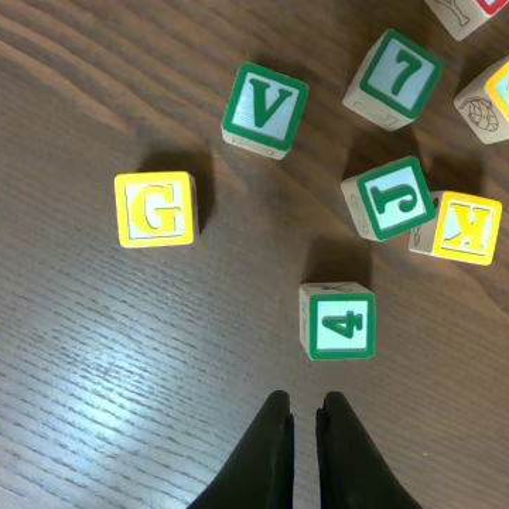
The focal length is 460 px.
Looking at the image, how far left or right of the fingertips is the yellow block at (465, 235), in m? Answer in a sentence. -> Laterally, the yellow block at (465, 235) lies away from the gripper tips by 0.076 m to the right.
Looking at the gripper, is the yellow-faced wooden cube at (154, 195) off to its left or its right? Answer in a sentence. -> To bring the tool in line with the yellow-faced wooden cube at (154, 195), nudge it left.
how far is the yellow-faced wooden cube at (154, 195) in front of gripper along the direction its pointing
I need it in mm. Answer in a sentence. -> The forward offset of the yellow-faced wooden cube at (154, 195) from the gripper's fingertips along the gripper's axis is 109 mm.
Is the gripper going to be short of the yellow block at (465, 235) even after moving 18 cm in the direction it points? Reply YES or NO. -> NO.
